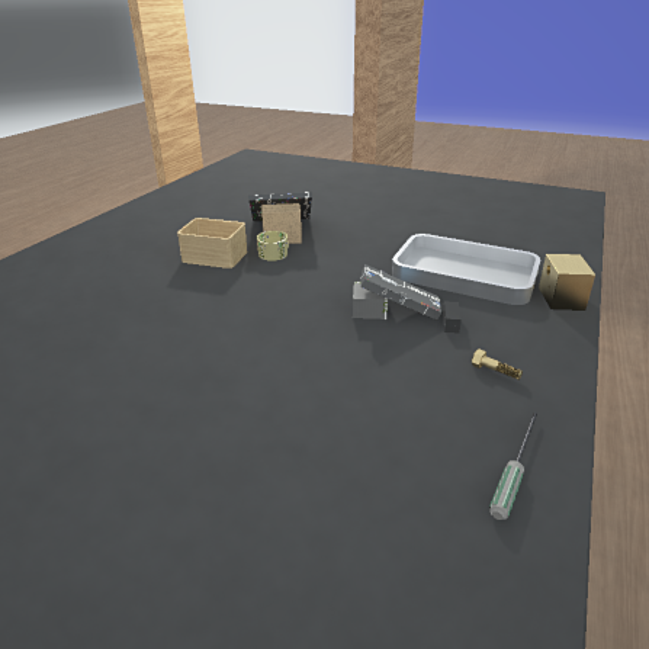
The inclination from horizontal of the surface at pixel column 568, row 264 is 0 deg.
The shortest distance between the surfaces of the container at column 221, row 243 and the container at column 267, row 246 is 21 mm.
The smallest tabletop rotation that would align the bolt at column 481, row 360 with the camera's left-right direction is 39 deg.
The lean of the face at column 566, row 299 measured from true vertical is 0 deg.
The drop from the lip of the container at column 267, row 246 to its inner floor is 26 mm.
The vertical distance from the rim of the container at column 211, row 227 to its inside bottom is 49 mm.
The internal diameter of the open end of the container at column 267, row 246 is 48 mm.
